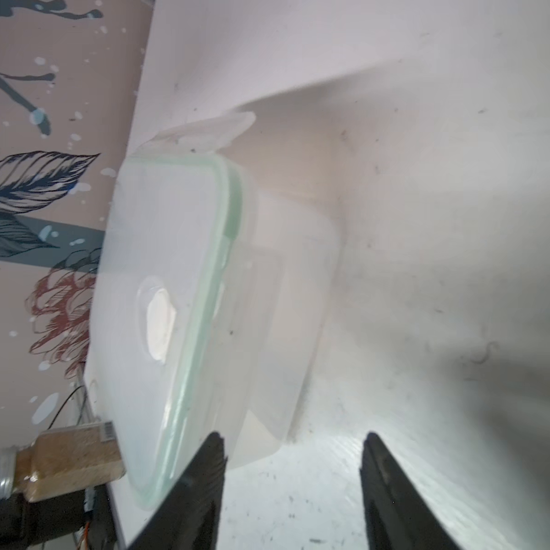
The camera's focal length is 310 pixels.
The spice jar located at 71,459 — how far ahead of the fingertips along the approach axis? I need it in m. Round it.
0.14
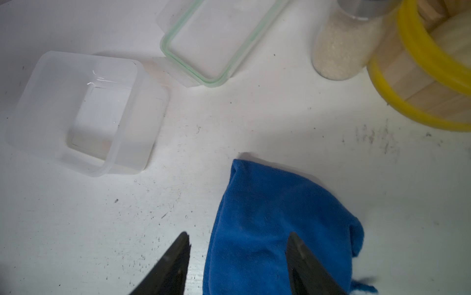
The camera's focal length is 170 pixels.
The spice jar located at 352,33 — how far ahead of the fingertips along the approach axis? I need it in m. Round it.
0.13
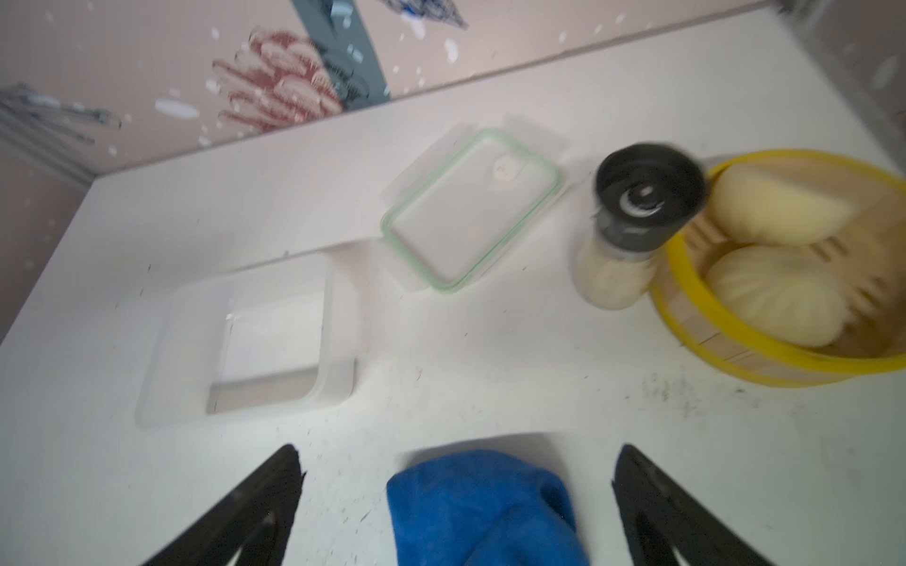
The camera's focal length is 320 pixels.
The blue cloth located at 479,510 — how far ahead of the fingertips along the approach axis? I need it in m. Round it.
0.07
